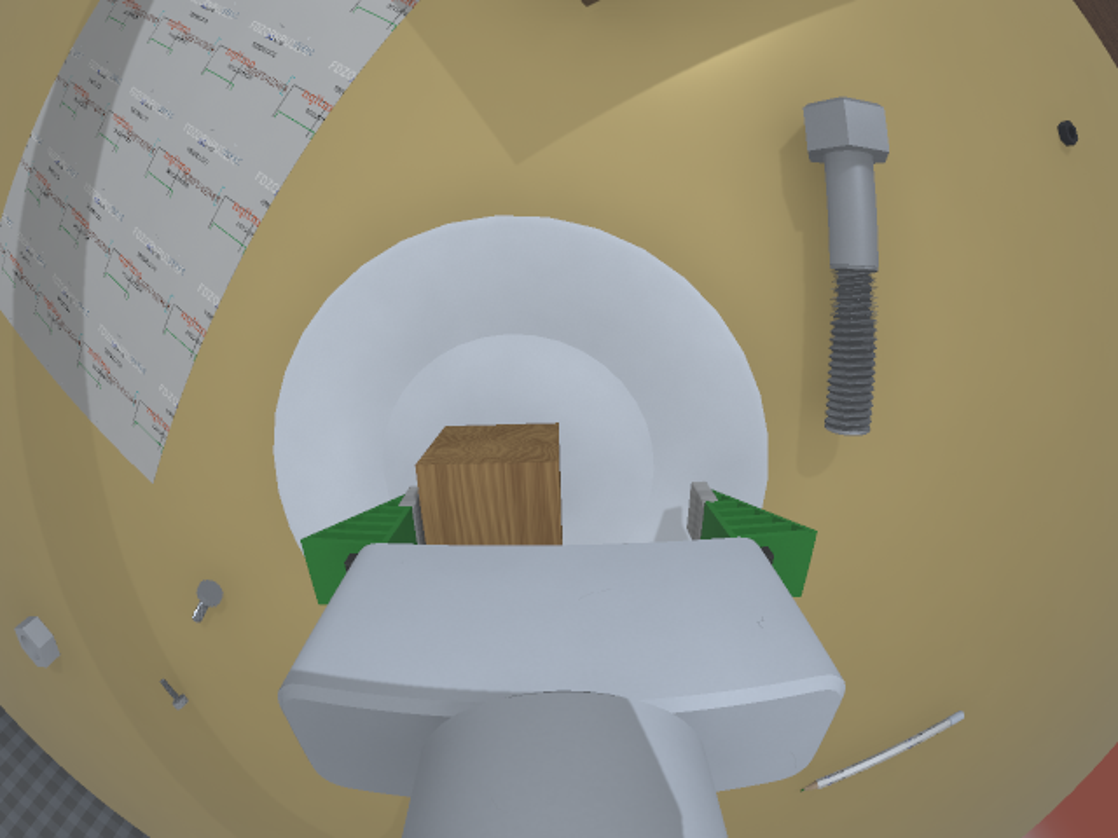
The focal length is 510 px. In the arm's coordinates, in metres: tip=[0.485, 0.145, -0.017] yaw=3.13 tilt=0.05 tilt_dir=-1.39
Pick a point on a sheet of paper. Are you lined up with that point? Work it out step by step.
Sheet of paper: pixel (163, 185)
Going straight down, the gripper lands at: (558, 488)
Gap right in the picture ≈ -0.179 m
Gap up in the picture ≈ 0.139 m
Picture right, in the arm's axes = (cos(yaw), sin(yaw)) = (cos(3.13), sin(3.13)) = (-1.000, 0.012)
Picture up, in the arm's axes = (-sin(yaw), cos(yaw)) = (-0.012, -1.000)
Move = gap right × picture right + gap up × picture up = -0.179 × (-1.000, 0.012) + 0.139 × (-0.012, -1.000) = (0.177, -0.141) m
Goal = tip + move = (0.485, 0.145) + (0.177, -0.141) = (0.662, 0.004) m
Distance to move = √(0.177² + (-0.141)²) = 0.226 m
Lined up (within 0.02 m)? 0.226 ≥ 0.02, so no
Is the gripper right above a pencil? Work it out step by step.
Pencil: pixel (886, 753)
Going straight down, the gripper lands at: (558, 488)
Gap right in the picture ≈ 0.229 m
Gap up in the picture ≈ -0.218 m
Picture right, in the arm's axes = (cos(yaw), sin(yaw)) = (cos(3.13), sin(3.13)) = (-1.000, 0.012)
Picture up, in the arm's axes = (-sin(yaw), cos(yaw)) = (-0.012, -1.000)
Move = gap right × picture right + gap up × picture up = 0.229 × (-1.000, 0.012) + (-0.218) × (-0.012, -1.000) = (-0.226, 0.221) m
Goal = tip + move = (0.485, 0.145) + (-0.226, 0.221) = (0.259, 0.366) m
Distance to move = √((-0.226)² + 0.221²) = 0.316 m
Lined up (within 0.02 m)? 0.316 ≥ 0.02, so no
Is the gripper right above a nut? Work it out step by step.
Nut: pixel (39, 639)
Going straight down, the gripper lands at: (558, 488)
Gap right in the picture ≈ -0.418 m
Gap up in the picture ≈ -0.149 m
Picture right, in the arm's axes = (cos(yaw), sin(yaw)) = (cos(3.13), sin(3.13)) = (-1.000, 0.012)
Picture up, in the arm's axes = (-sin(yaw), cos(yaw)) = (-0.012, -1.000)
Move = gap right × picture right + gap up × picture up = -0.418 × (-1.000, 0.012) + (-0.149) × (-0.012, -1.000) = (0.420, 0.144) m
Goal = tip + move = (0.485, 0.145) + (0.420, 0.144) = (0.905, 0.289) m
Distance to move = √(0.420² + 0.144²) = 0.444 m
Lined up (within 0.02 m)? 0.444 ≥ 0.02, so no
